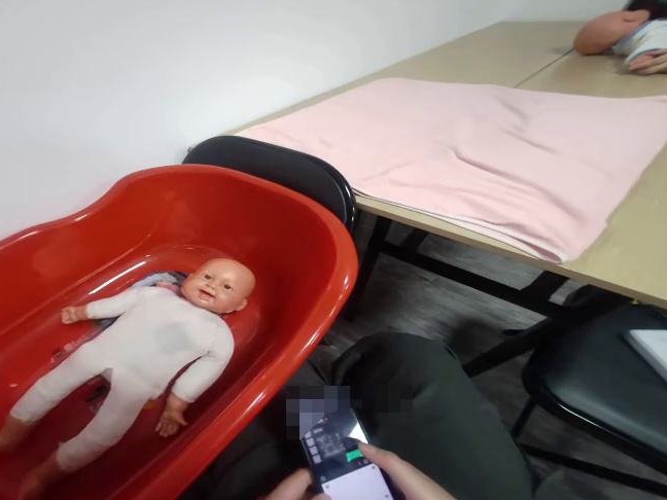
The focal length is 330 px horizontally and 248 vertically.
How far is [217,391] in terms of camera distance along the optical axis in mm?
461

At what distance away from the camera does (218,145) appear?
0.586 m

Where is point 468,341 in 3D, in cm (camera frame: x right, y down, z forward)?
(40.0, 38.4, 121.9)

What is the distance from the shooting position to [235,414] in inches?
12.58

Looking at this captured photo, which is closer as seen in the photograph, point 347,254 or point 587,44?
point 347,254

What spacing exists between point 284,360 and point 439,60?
1151mm

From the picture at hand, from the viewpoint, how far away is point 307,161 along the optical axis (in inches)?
20.74

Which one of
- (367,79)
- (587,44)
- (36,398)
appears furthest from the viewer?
(587,44)

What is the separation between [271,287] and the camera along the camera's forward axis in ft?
1.801

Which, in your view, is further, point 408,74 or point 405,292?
point 405,292

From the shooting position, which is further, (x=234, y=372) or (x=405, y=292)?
(x=405, y=292)

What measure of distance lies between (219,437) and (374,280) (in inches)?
39.53

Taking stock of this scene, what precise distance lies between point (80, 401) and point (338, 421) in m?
0.380

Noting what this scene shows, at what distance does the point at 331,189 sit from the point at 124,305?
43.2 centimetres

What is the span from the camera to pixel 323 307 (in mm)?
419

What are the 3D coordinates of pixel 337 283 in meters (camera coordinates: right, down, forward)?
(0.002, 0.056, 0.430)

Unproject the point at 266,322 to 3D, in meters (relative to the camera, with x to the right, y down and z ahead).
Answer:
(-0.111, 0.160, 0.538)

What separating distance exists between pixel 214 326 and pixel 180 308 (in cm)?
6.8

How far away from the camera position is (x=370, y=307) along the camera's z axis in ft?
3.863

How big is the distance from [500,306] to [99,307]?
1257 millimetres

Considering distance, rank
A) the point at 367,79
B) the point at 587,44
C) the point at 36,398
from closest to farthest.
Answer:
1. the point at 36,398
2. the point at 367,79
3. the point at 587,44

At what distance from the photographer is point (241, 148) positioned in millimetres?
567

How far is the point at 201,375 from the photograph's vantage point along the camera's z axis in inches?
18.13
